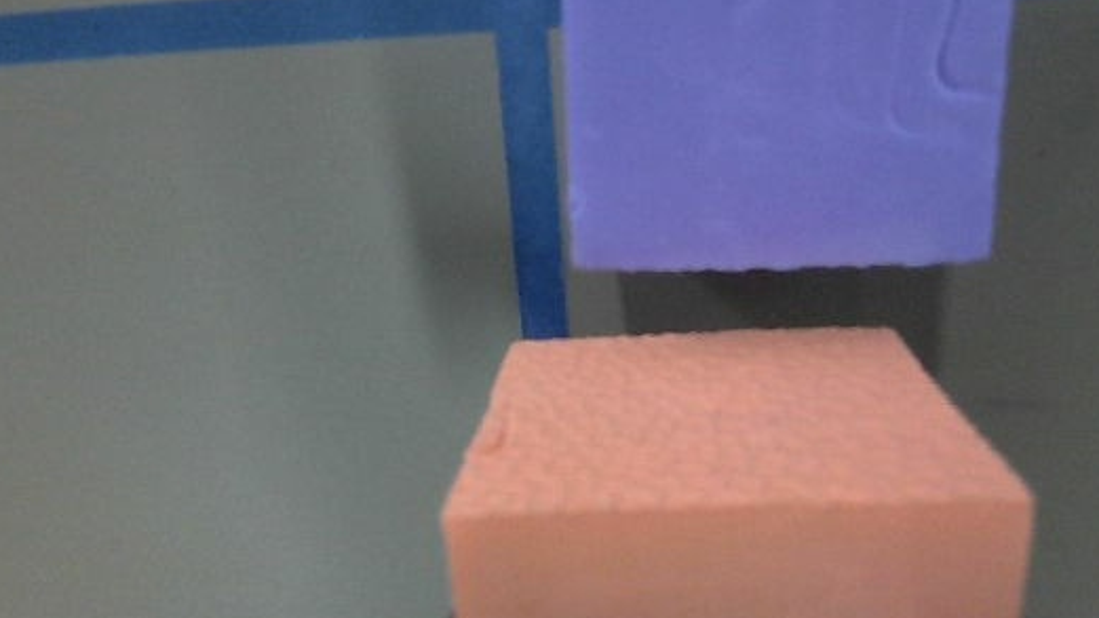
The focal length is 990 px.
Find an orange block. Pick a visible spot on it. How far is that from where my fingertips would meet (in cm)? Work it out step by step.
Where the fingertips would meet: pixel (708, 565), depth: about 15.9 cm
Orange block: pixel (739, 549), depth: about 10.2 cm
Forward = object depth - fingertip depth = 10.2 - 15.9 = -5.7 cm
Right of the fingertips: about -0.1 cm
Down from the fingertips: about -1.5 cm
Distance = sqrt(forward^2 + right^2 + down^2) = sqrt((-5.7)^2 + (-0.1)^2 + (-1.5)^2) = 5.9 cm
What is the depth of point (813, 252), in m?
0.134
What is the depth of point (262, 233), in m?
0.201
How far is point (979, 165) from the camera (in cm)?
13.0
